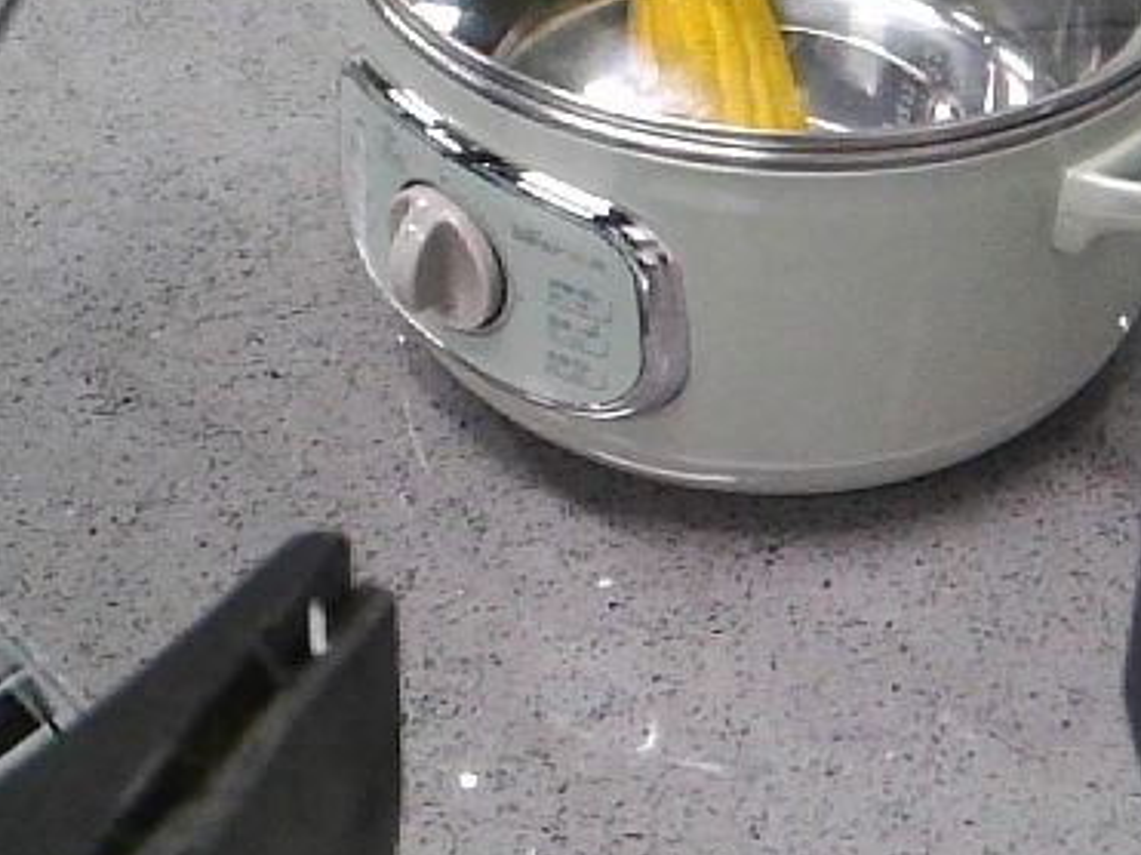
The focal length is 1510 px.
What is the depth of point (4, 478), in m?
0.431
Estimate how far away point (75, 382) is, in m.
0.458
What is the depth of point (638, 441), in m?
0.393
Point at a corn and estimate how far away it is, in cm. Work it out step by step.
Pixel: (705, 29)
Opposite edges: (634, 51), (771, 6)
Size in pixels = sqrt((771 - 634)^2 + (51 - 6)^2) = 144 px
Real size: about 4.5 cm
Distance from the camera = focal length * real size / size in pixels = 1510 * 4.5 / 144 = 47.2 cm
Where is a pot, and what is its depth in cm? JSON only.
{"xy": [773, 361], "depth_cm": 36.8}
